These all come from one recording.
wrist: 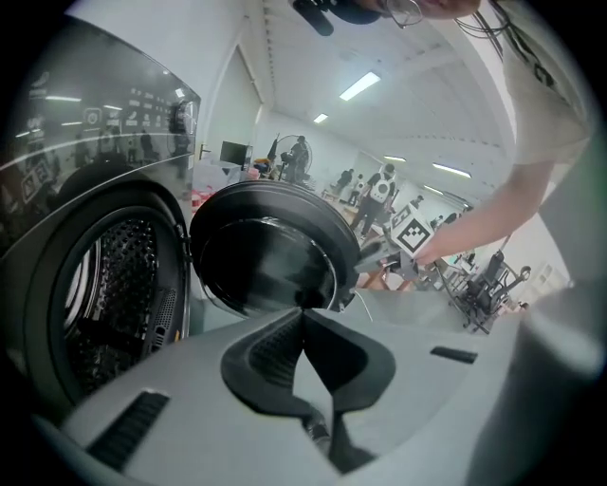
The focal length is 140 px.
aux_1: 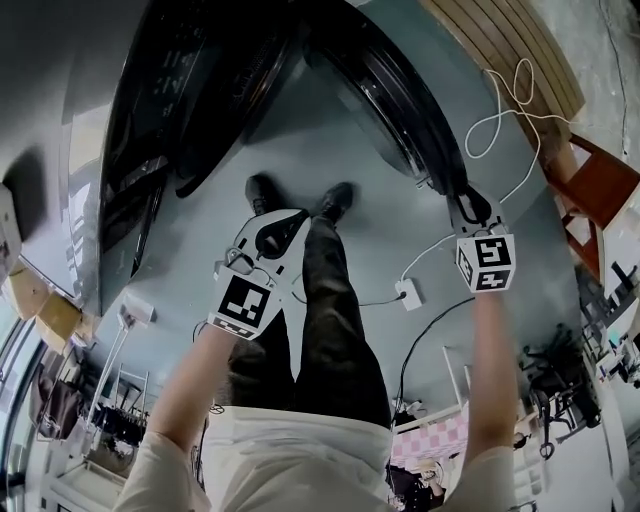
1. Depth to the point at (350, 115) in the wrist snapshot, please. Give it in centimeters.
327.3
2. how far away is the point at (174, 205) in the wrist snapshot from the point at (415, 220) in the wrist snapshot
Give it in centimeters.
49.8
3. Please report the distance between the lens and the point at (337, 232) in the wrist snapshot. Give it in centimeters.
30.7
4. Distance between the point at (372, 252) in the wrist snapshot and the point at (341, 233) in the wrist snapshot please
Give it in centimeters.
8.1
